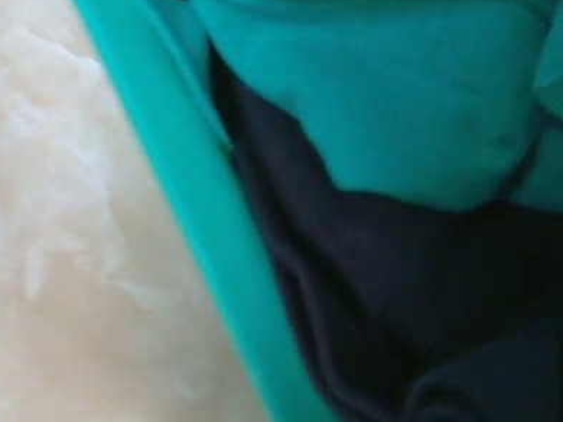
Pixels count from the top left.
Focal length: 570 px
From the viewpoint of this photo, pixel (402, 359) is 10.0 cm away.
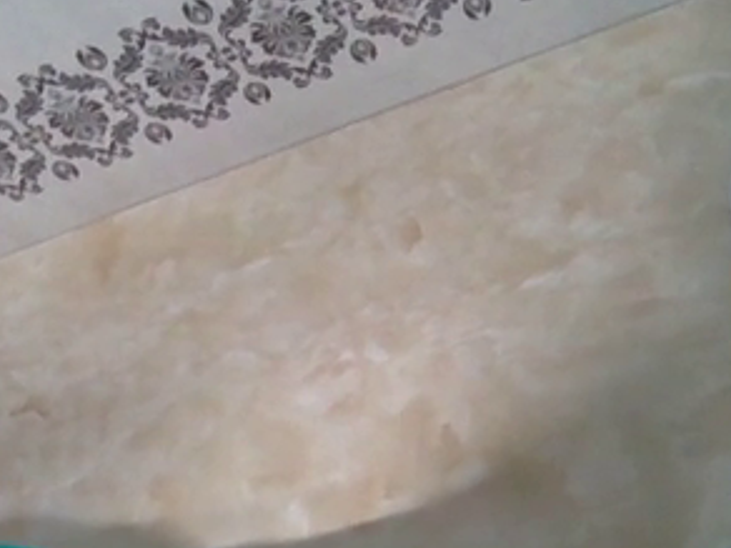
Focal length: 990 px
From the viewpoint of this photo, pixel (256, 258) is 51.7 cm away.
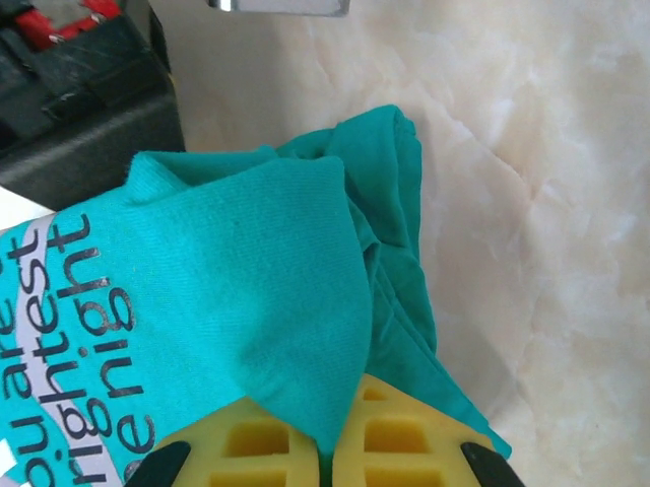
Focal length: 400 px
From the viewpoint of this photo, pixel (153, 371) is 11.6 cm away.
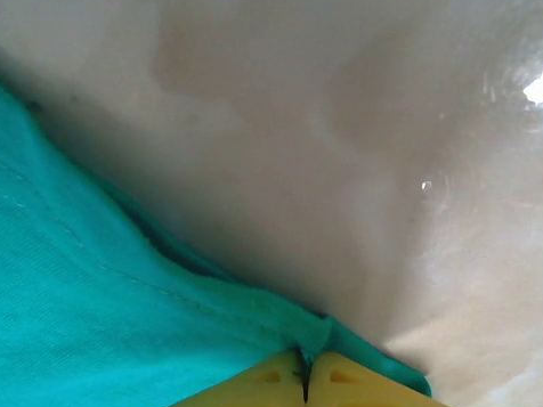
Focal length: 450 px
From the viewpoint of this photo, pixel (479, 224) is 7.1 cm away.
